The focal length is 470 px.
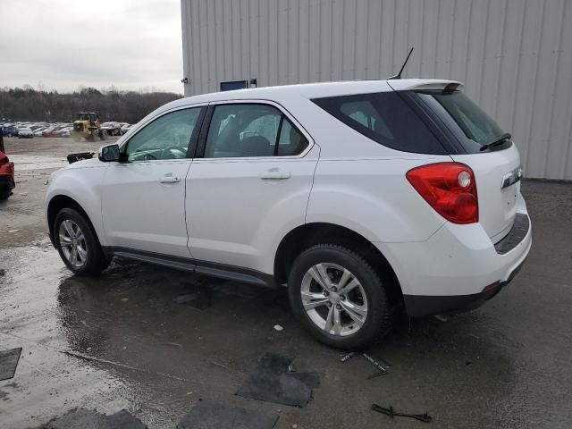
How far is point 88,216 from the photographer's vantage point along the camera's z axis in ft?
15.6

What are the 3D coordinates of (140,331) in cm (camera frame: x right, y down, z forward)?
(-115, 92, 369)

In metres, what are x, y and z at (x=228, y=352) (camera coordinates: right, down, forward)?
(-0.41, 0.98, 3.32)

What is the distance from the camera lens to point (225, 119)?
3766mm

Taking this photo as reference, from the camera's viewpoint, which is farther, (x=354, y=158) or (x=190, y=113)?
(x=190, y=113)

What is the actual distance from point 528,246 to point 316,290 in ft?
5.06

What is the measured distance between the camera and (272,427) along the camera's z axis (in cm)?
250

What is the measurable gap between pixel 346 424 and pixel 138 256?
2.64 metres

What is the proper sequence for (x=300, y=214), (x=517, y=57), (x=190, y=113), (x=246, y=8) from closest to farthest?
(x=300, y=214) → (x=190, y=113) → (x=517, y=57) → (x=246, y=8)

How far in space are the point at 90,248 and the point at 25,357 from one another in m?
1.58

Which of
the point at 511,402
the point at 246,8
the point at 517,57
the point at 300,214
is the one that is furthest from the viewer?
the point at 246,8

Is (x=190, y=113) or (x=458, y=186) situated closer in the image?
(x=458, y=186)

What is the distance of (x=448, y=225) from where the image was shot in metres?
2.70

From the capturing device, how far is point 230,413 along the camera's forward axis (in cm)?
262

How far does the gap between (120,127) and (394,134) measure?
193 ft

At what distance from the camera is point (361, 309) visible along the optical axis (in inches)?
121

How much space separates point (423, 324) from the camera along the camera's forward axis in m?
3.63

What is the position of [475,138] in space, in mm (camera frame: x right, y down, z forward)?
(1225, -487, 3010)

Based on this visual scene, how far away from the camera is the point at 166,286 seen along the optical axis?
466 centimetres

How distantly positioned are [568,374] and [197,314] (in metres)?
2.75

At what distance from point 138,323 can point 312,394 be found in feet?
5.67

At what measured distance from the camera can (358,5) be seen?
10.1 meters
